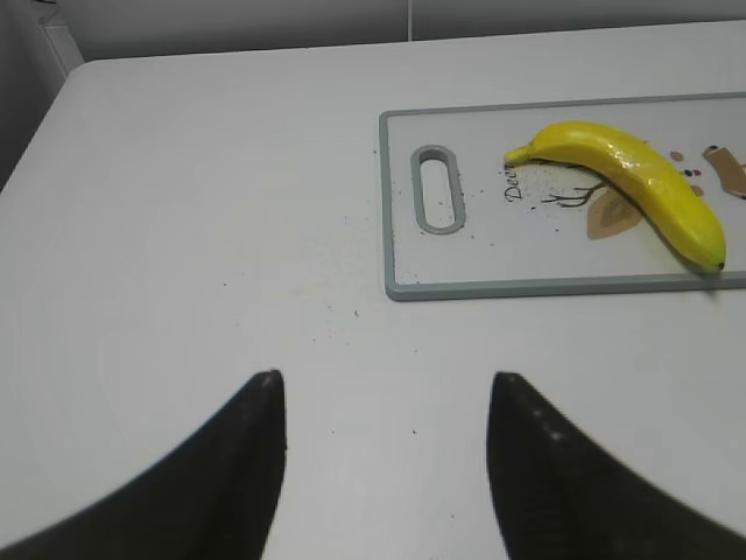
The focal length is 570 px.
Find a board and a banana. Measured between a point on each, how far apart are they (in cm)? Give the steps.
Board: pixel (466, 251), depth ≈ 43.6 cm
Banana: pixel (640, 180), depth ≈ 44.2 cm
Offset across the image ≈ 14.4 cm
Depth offset = 44.2 − 43.6 = 0.6 cm
Total distance = √(offset across the image² + depth offset²) = √(14.4² + 0.6²) = 14.4 cm
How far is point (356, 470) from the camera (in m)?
0.338
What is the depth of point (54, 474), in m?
0.346
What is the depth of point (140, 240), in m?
0.468
